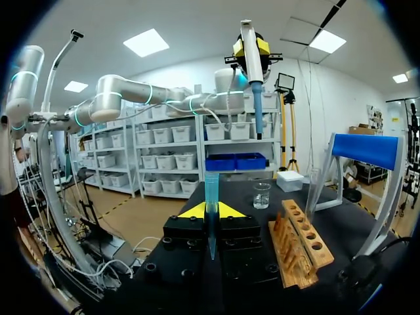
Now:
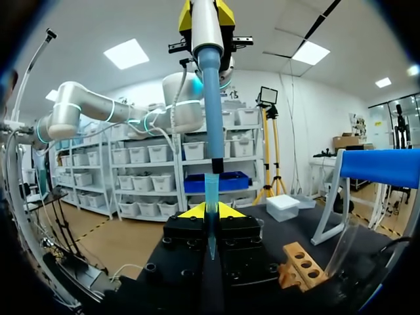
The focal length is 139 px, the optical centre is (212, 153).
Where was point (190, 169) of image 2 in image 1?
[212, 149]
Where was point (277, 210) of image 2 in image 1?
[284, 182]
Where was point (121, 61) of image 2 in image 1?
[141, 49]
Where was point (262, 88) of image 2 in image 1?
[280, 74]
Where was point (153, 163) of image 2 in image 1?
[177, 143]
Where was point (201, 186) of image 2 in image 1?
[221, 165]
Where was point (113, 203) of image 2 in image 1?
[136, 181]
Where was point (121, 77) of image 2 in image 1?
[141, 64]
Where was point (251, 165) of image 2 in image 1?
[268, 146]
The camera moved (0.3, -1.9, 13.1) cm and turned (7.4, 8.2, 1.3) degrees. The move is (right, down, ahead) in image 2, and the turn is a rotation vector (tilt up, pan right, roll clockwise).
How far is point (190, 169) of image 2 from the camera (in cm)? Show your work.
In image 1: (212, 149)
Lens distortion: small
Without the rotation = (212, 149) rotated by (-7.4, -8.2, -1.3) degrees = (192, 167)
Parallax in x = 192 - 190 = 2 px, too small to triangulate
Depth by eye ≈ 233.3 cm
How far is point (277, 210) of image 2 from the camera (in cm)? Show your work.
In image 1: (284, 182)
Lens distortion: too large to triangulate
Depth by eye ≈ 46.4 cm
